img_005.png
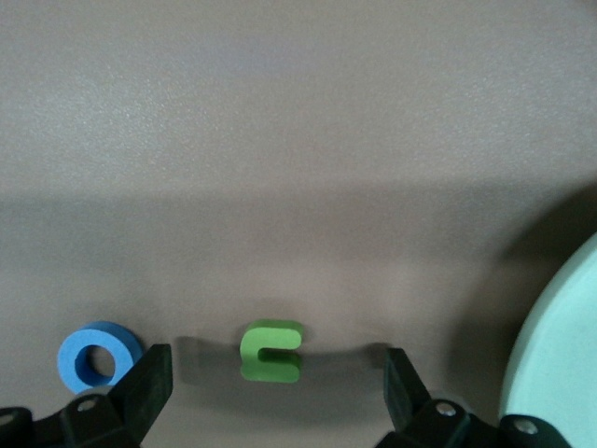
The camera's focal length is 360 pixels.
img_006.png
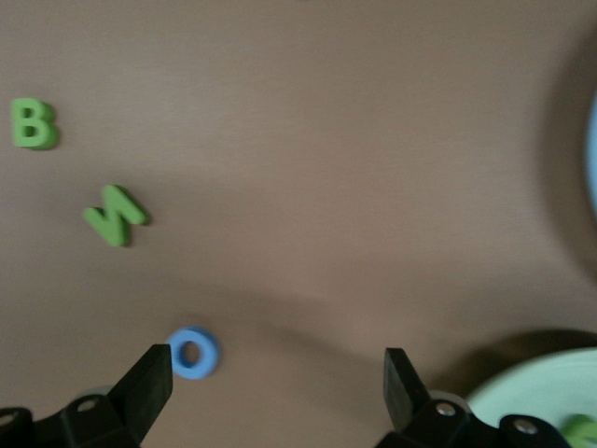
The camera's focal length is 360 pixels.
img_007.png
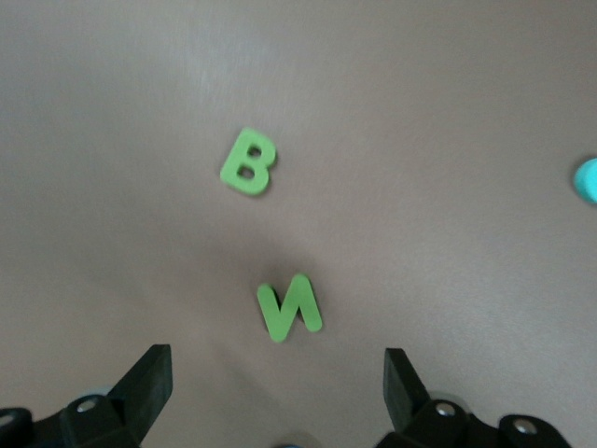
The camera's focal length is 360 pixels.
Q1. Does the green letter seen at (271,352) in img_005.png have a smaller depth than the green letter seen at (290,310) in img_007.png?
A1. Yes

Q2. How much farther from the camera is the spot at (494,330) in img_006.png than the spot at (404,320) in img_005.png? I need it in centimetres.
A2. 7.2 cm

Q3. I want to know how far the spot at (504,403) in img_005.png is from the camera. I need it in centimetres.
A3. 12.8 cm

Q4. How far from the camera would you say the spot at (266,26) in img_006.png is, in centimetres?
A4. 21.7 cm

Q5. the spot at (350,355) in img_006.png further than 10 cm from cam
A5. Yes

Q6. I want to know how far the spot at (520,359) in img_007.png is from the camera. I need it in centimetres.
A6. 20.8 cm

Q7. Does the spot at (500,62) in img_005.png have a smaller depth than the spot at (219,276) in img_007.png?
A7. Yes

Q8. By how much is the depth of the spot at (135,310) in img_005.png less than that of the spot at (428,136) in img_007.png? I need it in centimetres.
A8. 4.9 cm

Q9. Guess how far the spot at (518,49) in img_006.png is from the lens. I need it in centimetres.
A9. 20.3 cm

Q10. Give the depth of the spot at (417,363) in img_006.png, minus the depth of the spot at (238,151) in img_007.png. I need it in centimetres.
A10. 3.1 cm

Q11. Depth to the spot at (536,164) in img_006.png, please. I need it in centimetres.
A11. 20.7 cm

